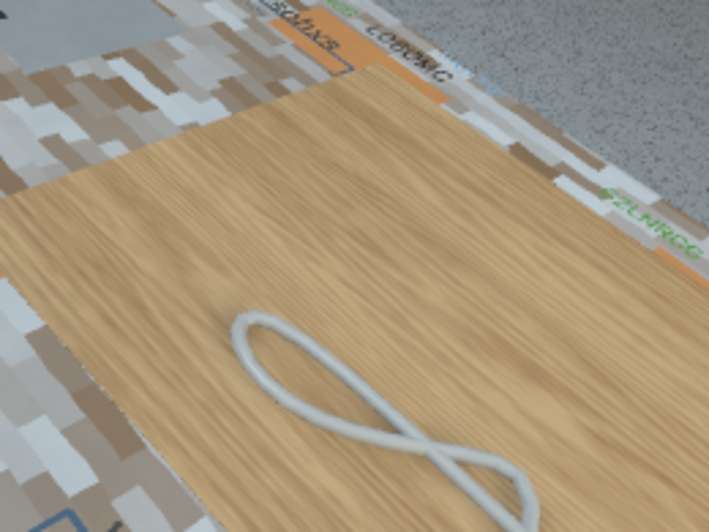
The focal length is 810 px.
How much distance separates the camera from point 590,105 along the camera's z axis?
206.2 centimetres

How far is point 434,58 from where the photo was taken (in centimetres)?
44.1

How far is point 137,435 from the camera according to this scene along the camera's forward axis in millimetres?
247

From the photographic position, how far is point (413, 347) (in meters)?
0.288

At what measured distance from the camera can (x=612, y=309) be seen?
31.8cm

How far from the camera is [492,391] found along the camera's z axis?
279mm

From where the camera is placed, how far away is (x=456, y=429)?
0.265 meters

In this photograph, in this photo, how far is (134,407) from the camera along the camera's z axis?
0.253m

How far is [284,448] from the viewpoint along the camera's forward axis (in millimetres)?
250
